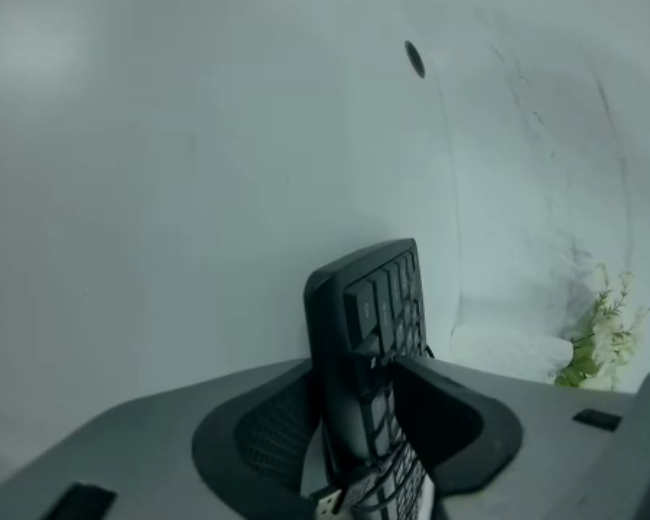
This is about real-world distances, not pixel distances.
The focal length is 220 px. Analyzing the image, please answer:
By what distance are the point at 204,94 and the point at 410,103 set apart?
0.888 ft

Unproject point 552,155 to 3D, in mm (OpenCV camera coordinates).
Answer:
(375, -175, 223)

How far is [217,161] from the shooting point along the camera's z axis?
8.7 centimetres

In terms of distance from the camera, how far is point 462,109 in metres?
0.315

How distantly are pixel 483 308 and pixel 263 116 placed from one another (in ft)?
1.494

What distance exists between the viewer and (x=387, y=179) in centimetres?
18.9

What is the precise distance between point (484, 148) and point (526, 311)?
0.317m

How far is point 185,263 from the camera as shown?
8.0cm

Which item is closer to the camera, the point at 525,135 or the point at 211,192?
the point at 211,192

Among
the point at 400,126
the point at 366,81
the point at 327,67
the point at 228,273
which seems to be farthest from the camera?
the point at 400,126

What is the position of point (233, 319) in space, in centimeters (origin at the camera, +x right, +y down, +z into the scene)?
(-4.1, 2.7, 9.4)

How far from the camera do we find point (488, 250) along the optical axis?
1.093 feet

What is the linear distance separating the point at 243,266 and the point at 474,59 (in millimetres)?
544

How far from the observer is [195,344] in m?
0.082

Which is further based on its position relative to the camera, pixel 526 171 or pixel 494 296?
pixel 494 296

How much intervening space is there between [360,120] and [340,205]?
0.084m

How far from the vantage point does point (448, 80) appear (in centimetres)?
31.9

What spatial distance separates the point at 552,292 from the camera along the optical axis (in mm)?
257

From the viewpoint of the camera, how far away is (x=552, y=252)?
0.252 m

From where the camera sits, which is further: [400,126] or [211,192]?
[400,126]

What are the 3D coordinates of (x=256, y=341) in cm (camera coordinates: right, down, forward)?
(-3.3, 3.9, 10.1)

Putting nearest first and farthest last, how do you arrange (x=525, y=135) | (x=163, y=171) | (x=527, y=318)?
(x=163, y=171), (x=525, y=135), (x=527, y=318)

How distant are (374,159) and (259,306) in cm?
15.1
